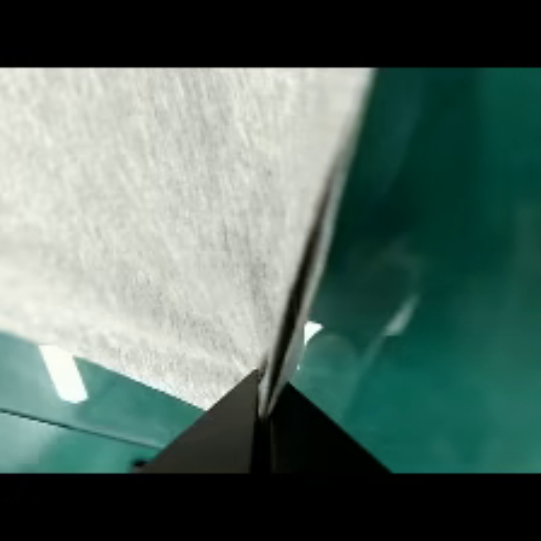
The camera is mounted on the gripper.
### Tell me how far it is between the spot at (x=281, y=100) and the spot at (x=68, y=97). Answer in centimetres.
6.7 cm

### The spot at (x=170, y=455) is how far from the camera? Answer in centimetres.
11.1 cm

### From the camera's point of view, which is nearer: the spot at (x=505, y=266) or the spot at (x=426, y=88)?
The spot at (x=426, y=88)

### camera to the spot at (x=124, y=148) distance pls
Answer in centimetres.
17.4 cm

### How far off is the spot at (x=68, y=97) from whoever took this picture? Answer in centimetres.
17.0 cm

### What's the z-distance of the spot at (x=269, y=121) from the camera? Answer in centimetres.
15.4 cm

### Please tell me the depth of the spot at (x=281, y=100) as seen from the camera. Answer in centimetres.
14.9 cm

